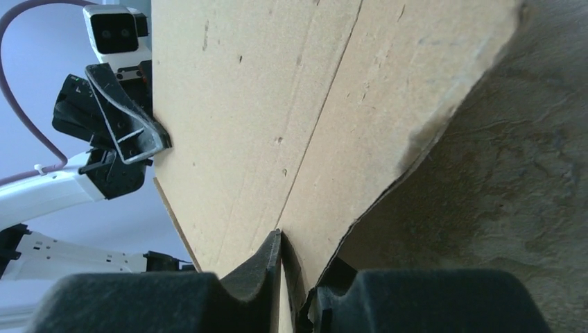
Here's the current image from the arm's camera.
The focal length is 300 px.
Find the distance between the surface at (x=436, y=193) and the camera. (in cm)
12.7 cm.
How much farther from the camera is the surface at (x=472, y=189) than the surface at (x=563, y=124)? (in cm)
2.6 cm.
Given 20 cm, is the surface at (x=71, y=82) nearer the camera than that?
Nope.
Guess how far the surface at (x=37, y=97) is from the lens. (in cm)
68.4 cm.
